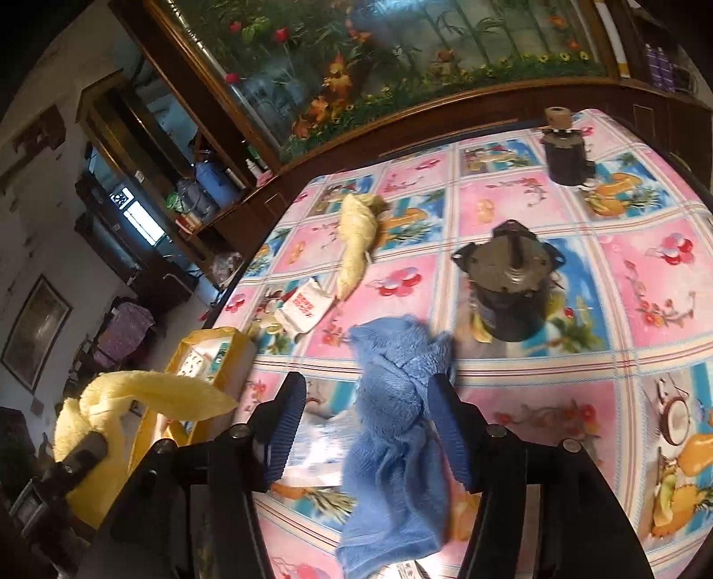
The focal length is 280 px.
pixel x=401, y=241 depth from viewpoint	0.323 meters
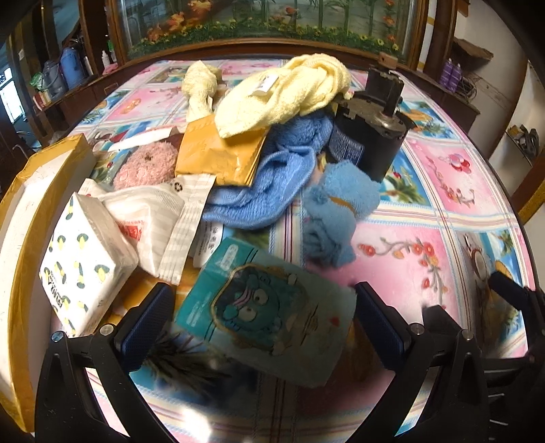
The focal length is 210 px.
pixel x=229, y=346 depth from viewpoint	0.078 meters
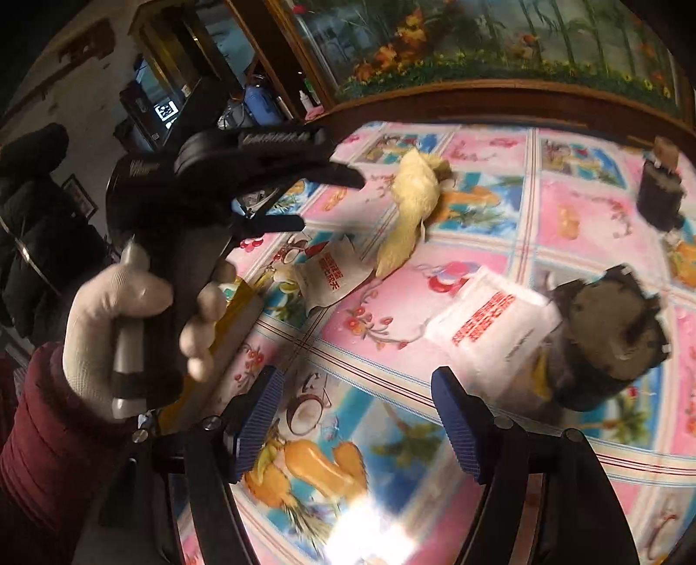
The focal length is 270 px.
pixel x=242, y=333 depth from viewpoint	0.256 meters
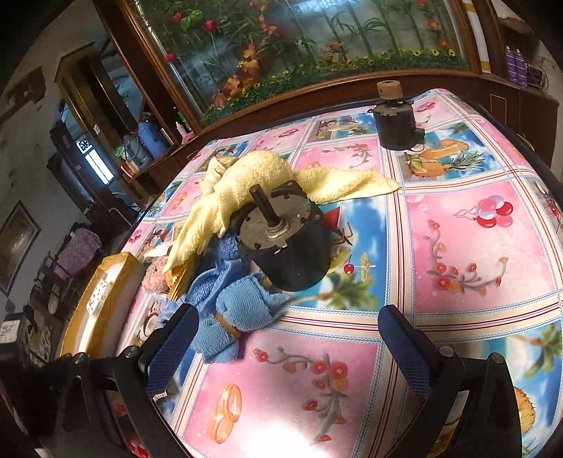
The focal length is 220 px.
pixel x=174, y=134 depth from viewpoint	1.335 meters
